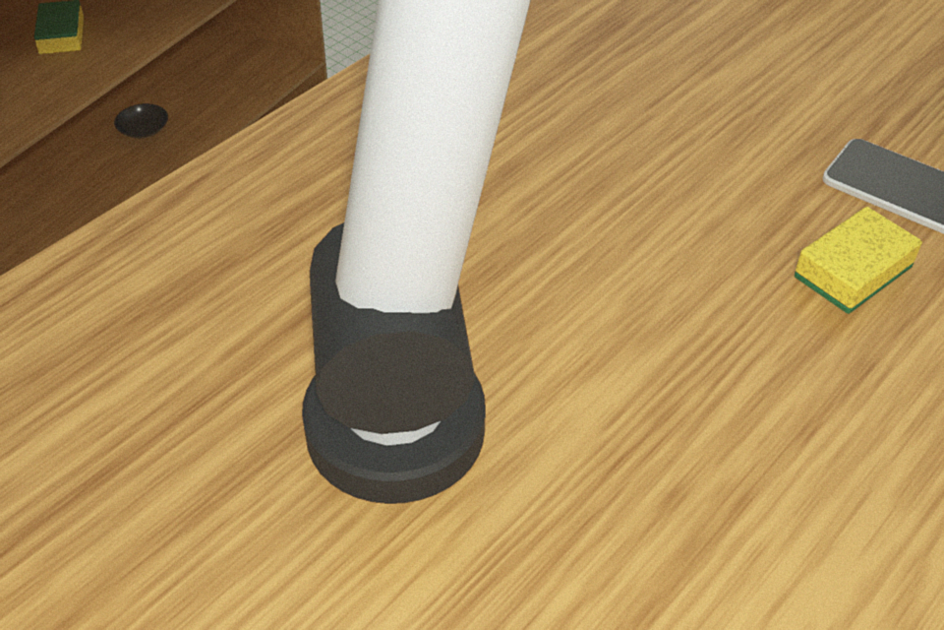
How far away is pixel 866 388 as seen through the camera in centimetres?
87.3

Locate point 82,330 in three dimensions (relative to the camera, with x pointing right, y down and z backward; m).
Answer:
(-0.305, 0.012, -0.905)

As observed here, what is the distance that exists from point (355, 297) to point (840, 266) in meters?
0.425

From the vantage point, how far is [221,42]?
80.50 inches

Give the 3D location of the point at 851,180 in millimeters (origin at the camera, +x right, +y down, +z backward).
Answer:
(336, -119, -1026)

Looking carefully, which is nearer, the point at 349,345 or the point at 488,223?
the point at 349,345

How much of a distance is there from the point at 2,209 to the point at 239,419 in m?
1.067

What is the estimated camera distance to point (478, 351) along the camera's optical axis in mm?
894

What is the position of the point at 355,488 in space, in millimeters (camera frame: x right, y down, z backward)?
(-79, 118, -787)

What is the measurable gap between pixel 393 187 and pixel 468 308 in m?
0.303

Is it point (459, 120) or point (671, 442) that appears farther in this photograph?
point (671, 442)

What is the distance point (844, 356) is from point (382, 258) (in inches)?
16.25

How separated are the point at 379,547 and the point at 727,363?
306mm

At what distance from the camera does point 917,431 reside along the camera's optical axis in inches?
33.27

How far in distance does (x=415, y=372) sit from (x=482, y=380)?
6.60 inches

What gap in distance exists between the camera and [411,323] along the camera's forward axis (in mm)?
689

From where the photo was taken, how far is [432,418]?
2.455 ft

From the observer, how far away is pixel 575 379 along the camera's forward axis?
87.6cm

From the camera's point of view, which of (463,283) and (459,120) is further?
(463,283)

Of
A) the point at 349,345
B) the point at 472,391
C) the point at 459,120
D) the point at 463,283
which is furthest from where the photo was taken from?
the point at 463,283

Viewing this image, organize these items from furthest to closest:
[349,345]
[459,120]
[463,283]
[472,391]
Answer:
[463,283], [472,391], [349,345], [459,120]

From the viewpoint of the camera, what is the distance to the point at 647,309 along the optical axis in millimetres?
927

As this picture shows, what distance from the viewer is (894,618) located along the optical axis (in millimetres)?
741
